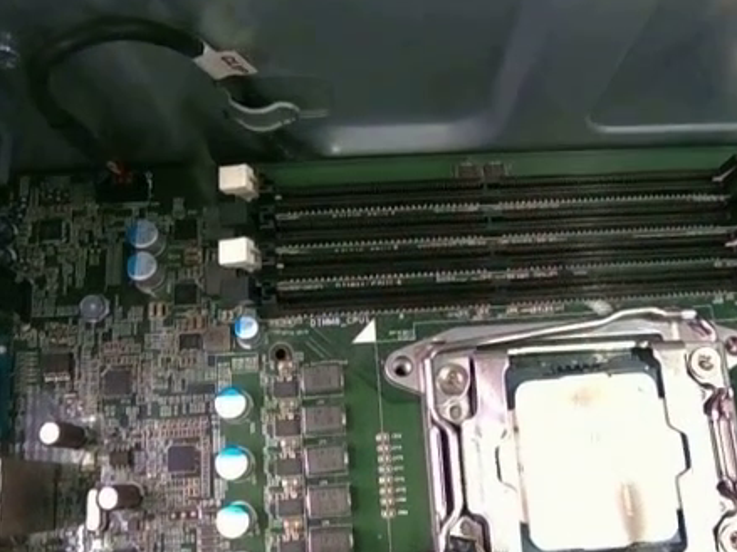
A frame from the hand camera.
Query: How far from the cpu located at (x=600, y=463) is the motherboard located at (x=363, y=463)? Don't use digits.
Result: sixty-one millimetres
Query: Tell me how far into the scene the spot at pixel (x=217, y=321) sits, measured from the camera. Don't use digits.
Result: one hundred eighty-three millimetres
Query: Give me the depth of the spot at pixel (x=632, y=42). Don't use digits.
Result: one hundred fifty-nine millimetres
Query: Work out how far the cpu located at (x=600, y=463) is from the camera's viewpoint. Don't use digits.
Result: one hundred sixty-six millimetres
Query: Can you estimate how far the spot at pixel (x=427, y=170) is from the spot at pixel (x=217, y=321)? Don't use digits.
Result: seventy-four millimetres
